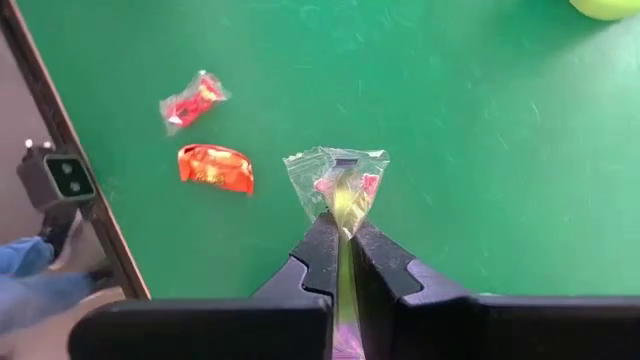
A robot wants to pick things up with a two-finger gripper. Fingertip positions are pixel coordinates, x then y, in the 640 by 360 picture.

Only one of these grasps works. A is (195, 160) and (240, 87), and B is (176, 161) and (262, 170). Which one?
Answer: B

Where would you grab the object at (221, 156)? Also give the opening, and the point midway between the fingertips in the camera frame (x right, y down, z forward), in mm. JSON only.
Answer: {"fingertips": [[175, 162], [262, 177]], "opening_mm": 88, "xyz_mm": [-100, -8, 331]}

